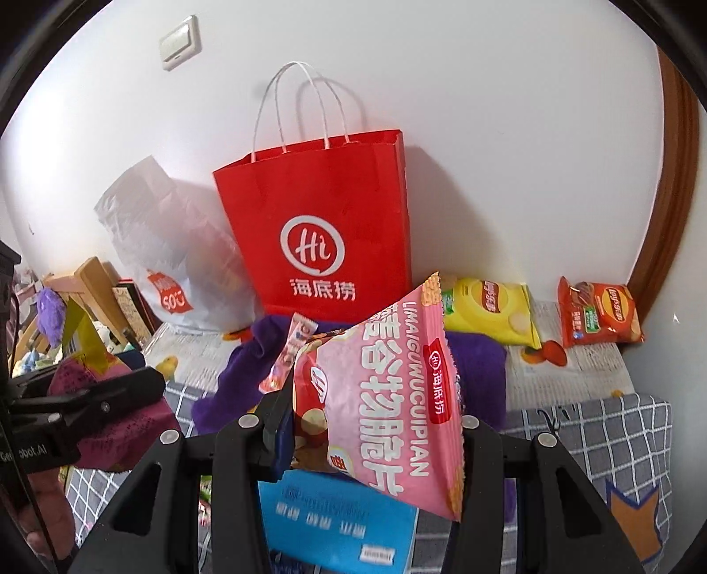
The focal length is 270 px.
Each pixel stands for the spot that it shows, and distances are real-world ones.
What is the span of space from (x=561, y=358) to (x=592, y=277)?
18.3cm

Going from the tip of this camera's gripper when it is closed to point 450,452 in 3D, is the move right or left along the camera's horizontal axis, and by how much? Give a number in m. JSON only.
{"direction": "right", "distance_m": 0.022}

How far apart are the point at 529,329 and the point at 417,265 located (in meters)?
0.204

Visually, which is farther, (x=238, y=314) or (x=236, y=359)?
(x=238, y=314)

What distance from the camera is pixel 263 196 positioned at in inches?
11.28

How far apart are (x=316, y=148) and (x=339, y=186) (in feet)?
0.365

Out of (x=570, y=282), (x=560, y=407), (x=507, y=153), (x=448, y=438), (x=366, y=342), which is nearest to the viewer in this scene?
(x=448, y=438)

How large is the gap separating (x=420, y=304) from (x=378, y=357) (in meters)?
0.024

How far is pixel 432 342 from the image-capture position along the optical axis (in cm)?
7.9

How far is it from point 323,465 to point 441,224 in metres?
0.370

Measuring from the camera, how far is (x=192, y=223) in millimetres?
342

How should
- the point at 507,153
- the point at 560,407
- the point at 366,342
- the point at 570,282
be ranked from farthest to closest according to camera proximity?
the point at 570,282
the point at 507,153
the point at 560,407
the point at 366,342

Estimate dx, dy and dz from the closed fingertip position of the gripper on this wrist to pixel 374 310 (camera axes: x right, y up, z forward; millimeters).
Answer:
(19, 24, 232)

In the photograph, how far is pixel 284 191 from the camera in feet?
0.911

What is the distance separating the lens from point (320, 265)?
0.337m

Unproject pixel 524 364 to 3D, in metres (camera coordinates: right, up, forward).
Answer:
(0.233, -0.089, 0.324)

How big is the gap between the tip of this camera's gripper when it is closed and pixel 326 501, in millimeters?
142

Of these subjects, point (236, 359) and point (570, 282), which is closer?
point (236, 359)

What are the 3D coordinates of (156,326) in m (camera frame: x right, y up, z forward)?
(-0.678, -0.087, 0.729)

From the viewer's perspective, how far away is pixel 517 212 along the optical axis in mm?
337

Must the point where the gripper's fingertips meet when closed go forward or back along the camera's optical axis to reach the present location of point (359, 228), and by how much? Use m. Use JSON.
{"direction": "forward", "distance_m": 0.158}

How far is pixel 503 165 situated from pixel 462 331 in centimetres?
23.7

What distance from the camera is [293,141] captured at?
13.13 inches

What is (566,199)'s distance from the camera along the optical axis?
29.9 centimetres

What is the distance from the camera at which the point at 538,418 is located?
250mm

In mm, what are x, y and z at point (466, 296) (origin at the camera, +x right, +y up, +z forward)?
(157, 6, 376)

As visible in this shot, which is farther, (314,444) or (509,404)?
(509,404)
